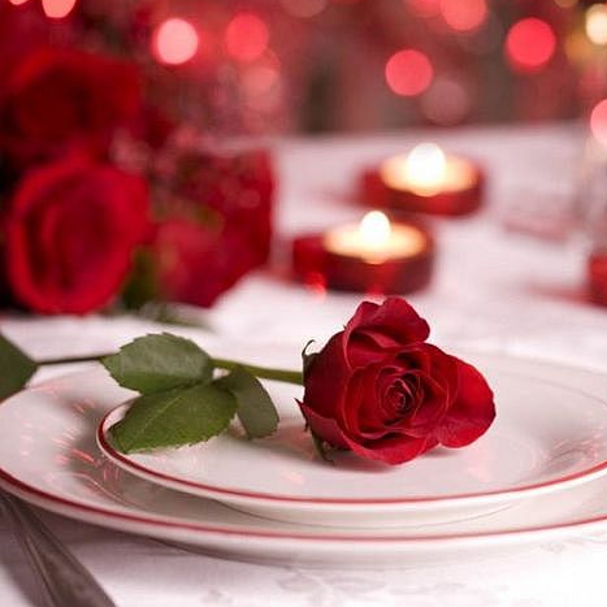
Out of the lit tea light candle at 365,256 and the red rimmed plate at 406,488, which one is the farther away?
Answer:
the lit tea light candle
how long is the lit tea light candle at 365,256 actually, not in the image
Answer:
roughly 7.0 cm
